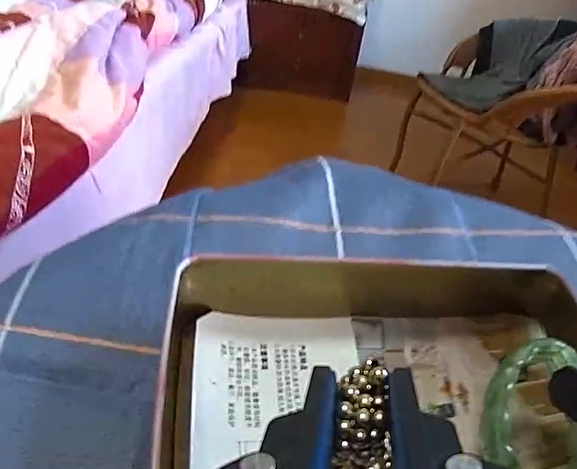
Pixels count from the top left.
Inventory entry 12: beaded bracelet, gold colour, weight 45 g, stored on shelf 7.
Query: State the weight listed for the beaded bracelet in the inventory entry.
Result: The listed weight of the beaded bracelet is 45 g.
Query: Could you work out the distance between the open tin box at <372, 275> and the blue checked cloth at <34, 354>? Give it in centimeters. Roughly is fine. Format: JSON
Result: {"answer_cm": 17}
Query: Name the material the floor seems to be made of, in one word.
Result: Wood
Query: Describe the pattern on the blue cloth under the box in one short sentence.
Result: The blue cloth has a checked pattern of thin white and orange lines.
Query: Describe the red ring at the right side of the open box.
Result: The ring at the right side of the box is green, not red.
